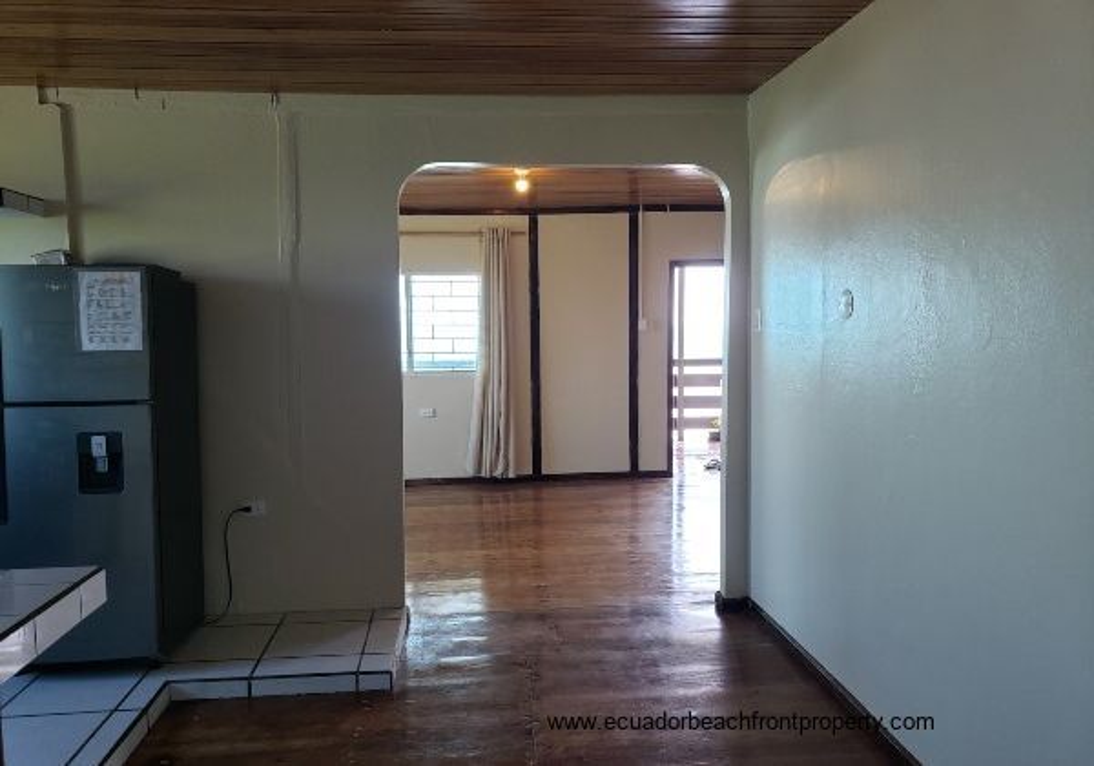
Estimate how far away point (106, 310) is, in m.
2.953
